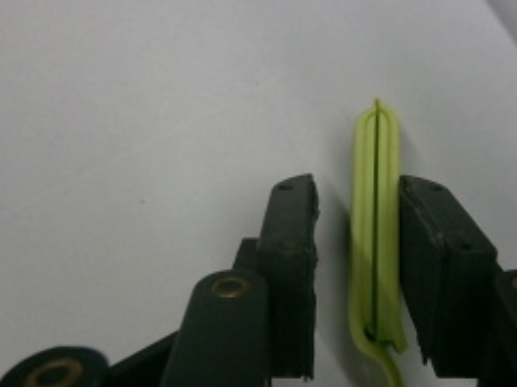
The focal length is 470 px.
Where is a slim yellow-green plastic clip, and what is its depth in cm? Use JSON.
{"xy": [377, 330], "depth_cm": 8.5}
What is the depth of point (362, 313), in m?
0.087
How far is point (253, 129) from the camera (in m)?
0.120
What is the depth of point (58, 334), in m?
0.109
